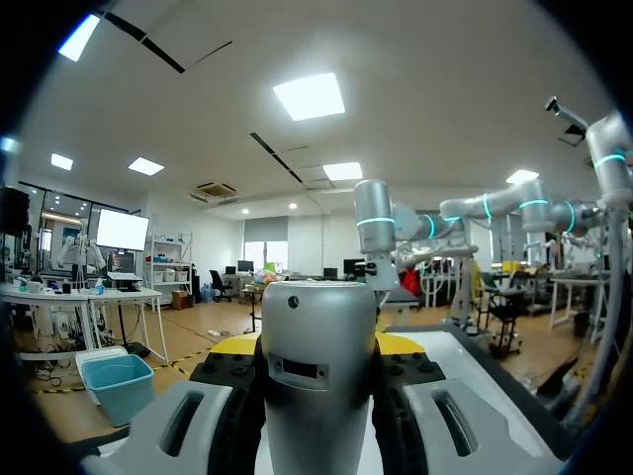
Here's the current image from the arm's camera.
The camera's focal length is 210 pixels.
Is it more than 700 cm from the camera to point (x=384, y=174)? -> Nope
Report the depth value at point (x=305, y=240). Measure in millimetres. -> 5535 mm
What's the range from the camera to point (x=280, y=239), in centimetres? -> 565.6 cm
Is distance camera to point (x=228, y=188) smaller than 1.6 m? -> Nope
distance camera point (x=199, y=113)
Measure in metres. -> 1.687 m
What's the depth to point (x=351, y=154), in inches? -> 114.4 in
